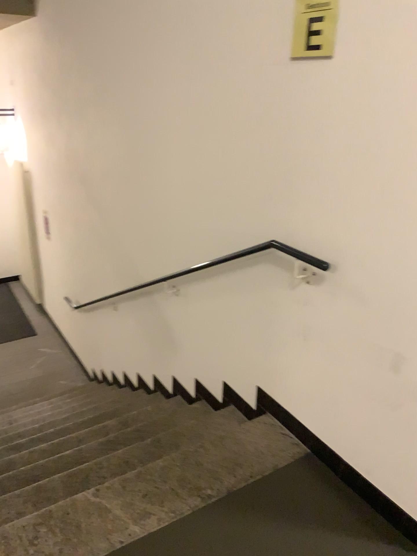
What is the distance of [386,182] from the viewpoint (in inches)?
58.3

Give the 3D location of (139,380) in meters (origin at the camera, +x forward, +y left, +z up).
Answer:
(3.72, 0.55, -0.87)

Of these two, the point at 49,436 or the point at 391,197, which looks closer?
the point at 391,197

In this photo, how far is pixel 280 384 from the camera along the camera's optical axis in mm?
2172

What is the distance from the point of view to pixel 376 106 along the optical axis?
1466 millimetres

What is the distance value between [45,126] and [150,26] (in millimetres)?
2318

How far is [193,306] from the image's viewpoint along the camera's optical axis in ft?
9.12

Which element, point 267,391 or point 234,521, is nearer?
point 234,521

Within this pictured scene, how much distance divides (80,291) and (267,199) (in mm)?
2916

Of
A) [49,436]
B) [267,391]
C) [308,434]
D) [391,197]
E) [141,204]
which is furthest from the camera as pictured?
[141,204]

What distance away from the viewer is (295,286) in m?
1.97

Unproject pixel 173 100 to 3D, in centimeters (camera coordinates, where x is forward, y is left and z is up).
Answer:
(258, 19, 96)

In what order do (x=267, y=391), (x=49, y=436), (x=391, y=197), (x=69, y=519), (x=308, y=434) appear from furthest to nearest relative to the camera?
(x=49, y=436) > (x=267, y=391) > (x=308, y=434) > (x=69, y=519) > (x=391, y=197)

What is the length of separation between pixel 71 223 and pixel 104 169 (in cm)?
75

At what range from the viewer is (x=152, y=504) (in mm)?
1750

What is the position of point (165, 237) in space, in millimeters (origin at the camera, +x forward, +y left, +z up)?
(2949, 272, 224)

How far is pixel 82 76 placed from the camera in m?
3.64

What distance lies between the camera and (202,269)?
8.20ft

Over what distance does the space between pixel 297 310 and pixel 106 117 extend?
7.68 feet

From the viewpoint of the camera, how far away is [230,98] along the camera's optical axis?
2.13 meters

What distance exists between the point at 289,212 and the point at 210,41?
0.92m

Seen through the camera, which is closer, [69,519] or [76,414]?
[69,519]

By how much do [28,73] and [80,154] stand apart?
57.5 inches
